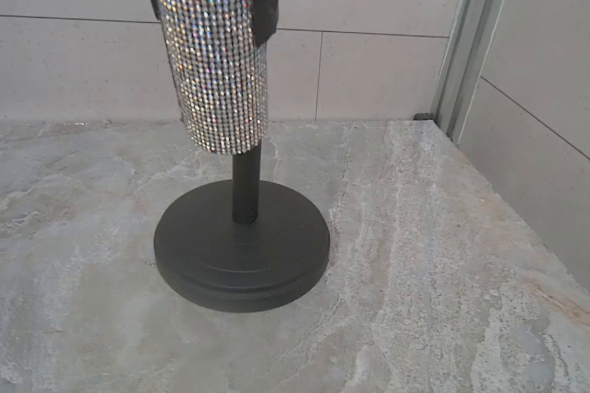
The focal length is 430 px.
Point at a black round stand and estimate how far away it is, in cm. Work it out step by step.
Pixel: (240, 238)
Edges: (179, 292), (305, 197)
Span in the image = √((305 - 179)² + (292 - 197)²) = 158 px
Actual span ≈ 11.1 cm
Depth = focal length × actual span / span in the image = 430 × 11.1 / 158 = 30.2 cm
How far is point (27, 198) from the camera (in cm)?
31.1
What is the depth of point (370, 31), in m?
0.427
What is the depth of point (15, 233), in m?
0.284
